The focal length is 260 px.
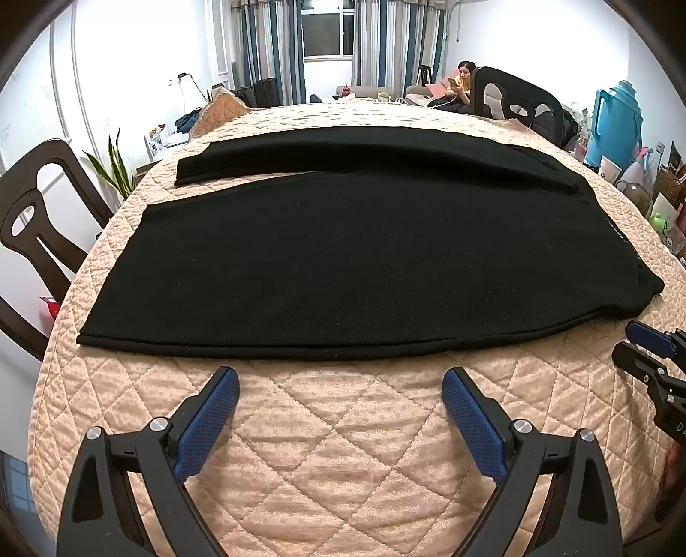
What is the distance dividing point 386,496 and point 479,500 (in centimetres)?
4.2

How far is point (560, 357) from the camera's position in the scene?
0.115 m

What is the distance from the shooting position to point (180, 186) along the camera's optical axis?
0.244 meters

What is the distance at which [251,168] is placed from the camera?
24.5 cm

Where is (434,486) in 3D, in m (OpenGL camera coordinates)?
(0.039, -0.079, -0.081)

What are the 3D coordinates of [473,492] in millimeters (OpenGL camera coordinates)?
(57, -84, -77)

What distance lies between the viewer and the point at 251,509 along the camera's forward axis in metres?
0.075

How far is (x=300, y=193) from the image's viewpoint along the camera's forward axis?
0.207 m

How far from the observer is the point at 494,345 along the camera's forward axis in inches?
4.78

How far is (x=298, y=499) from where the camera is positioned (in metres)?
0.080

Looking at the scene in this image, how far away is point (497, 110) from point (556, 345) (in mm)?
2923

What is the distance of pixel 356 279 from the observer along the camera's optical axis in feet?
0.485

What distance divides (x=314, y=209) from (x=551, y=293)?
184mm

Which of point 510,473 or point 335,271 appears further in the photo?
point 335,271

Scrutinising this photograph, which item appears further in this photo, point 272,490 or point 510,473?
point 272,490

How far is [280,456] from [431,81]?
4486mm
